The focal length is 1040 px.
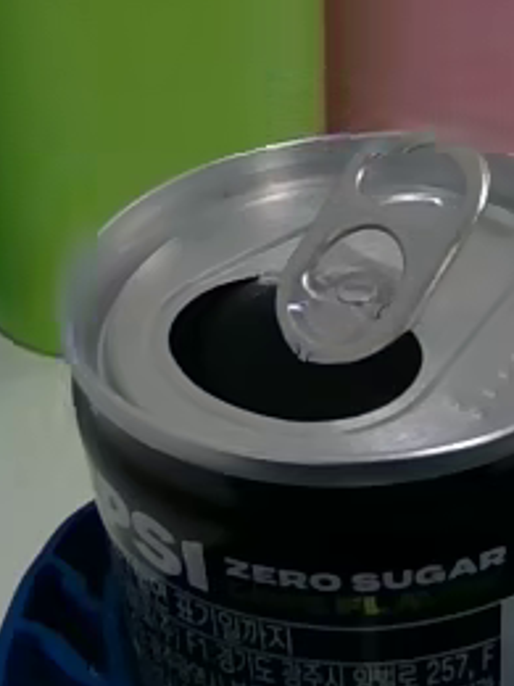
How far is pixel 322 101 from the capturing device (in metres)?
0.415

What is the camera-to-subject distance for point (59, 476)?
359mm

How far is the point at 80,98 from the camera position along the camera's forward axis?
0.351 metres

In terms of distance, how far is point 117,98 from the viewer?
0.350 meters

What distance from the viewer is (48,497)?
1.151 feet

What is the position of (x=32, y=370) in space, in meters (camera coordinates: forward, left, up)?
(0.412, 0.083, -0.009)

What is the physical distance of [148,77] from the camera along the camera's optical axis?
34.7 centimetres

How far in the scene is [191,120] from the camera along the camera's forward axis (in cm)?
36.0

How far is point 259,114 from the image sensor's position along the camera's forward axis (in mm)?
372

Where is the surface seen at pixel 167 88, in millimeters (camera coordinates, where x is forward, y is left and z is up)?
(351, 31, 87)

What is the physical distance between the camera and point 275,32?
0.360 m
